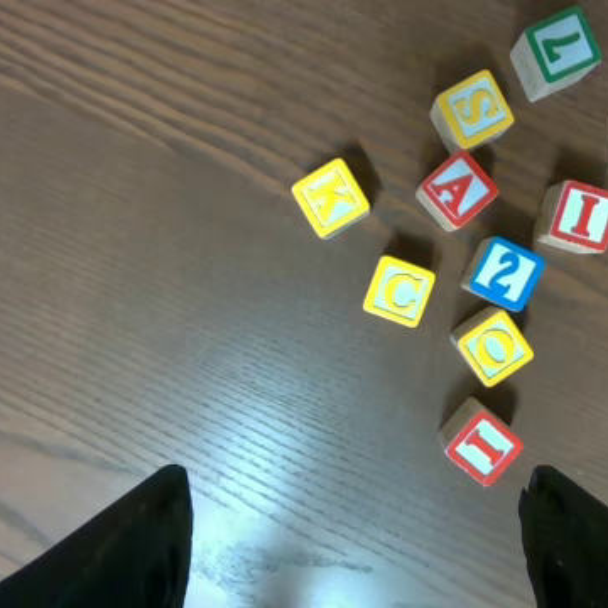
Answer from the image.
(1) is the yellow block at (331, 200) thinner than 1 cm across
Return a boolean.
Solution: False
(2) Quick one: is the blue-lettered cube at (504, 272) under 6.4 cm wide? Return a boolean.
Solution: True
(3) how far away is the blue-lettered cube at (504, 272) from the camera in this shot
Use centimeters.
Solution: ~27.5 cm
